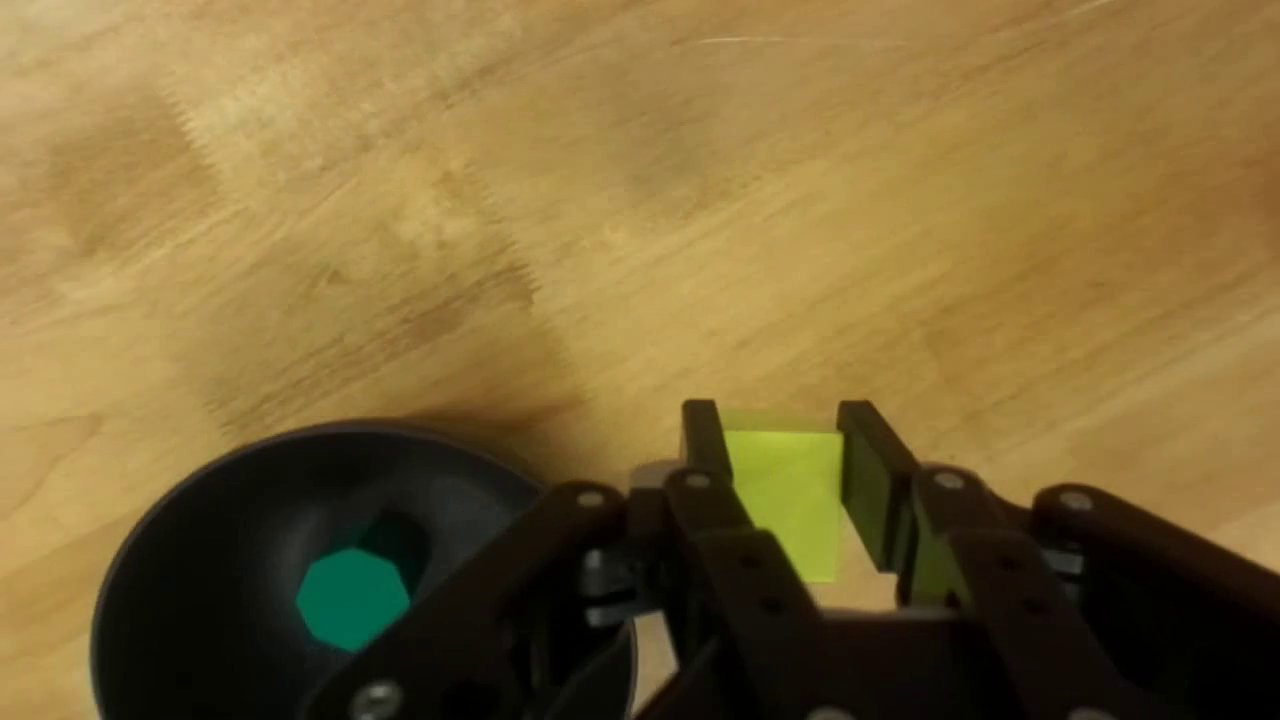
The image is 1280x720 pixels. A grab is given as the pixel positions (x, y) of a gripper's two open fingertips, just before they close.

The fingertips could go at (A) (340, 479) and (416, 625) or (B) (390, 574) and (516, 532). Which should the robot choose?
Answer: A

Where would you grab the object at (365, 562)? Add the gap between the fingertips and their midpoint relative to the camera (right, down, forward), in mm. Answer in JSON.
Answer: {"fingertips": [[308, 523], [443, 590]], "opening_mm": 58, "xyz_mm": [-103, 75, 285]}

